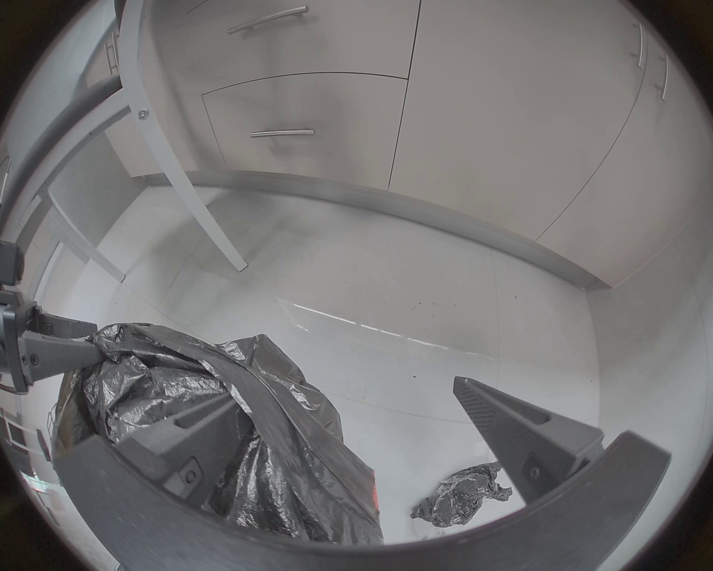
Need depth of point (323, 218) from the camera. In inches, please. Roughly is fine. 20 in.
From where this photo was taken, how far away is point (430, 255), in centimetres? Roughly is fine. 45 cm.
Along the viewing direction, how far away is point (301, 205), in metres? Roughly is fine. 0.52 m.
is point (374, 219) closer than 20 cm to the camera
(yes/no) No.
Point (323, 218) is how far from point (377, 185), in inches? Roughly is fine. 7 in.
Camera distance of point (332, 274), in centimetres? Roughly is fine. 41 cm.
